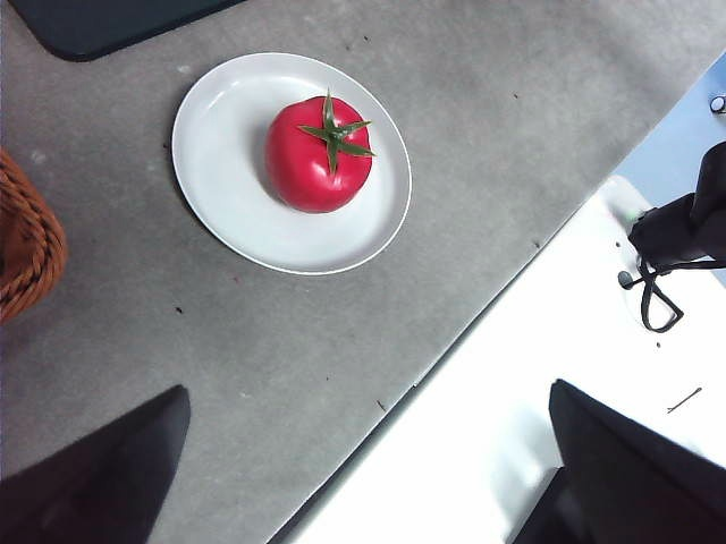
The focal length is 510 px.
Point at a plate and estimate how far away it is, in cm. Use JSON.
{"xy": [230, 107], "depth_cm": 40.2}
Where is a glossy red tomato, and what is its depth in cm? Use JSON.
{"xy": [319, 153], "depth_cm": 36.0}
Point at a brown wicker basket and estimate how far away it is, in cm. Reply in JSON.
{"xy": [34, 252], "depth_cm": 26.8}
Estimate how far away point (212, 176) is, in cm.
38.0
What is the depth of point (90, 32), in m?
0.373
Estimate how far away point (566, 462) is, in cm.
11.3
